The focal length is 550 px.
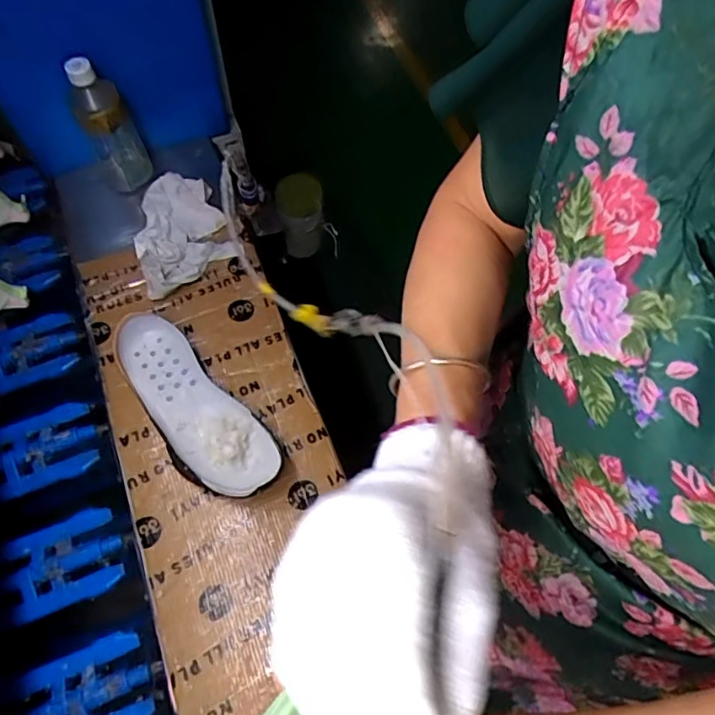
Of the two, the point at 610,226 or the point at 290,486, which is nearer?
the point at 610,226

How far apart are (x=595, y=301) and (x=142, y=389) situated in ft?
1.786

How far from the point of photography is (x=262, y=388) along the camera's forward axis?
669 mm

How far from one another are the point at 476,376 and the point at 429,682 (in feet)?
0.554

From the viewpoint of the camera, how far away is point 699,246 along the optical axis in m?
0.177

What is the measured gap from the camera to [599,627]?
0.353 metres

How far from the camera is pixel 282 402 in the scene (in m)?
0.661

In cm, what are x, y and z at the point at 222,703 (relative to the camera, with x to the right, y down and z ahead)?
(-13.0, 33.2, 52.5)

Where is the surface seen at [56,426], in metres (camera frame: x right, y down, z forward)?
(-0.362, 0.083, 0.658)

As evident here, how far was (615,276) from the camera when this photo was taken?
205 mm

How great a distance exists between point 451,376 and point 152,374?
0.443 metres

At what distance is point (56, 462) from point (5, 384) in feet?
0.391

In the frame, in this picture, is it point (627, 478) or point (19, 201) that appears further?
point (19, 201)

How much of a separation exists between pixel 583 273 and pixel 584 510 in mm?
127

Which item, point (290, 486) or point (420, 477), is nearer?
point (420, 477)

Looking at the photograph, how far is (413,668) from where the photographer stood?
185mm

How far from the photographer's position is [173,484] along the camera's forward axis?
0.612 metres

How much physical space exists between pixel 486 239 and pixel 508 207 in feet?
0.123

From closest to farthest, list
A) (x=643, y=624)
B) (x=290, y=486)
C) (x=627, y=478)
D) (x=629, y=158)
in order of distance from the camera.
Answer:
(x=629, y=158), (x=627, y=478), (x=643, y=624), (x=290, y=486)

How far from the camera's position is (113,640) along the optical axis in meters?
0.577

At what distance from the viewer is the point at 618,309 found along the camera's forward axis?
0.205m

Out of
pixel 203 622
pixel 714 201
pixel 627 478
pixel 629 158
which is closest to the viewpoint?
pixel 714 201

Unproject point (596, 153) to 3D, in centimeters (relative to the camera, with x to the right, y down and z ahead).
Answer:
(8.9, -7.5, 20.3)
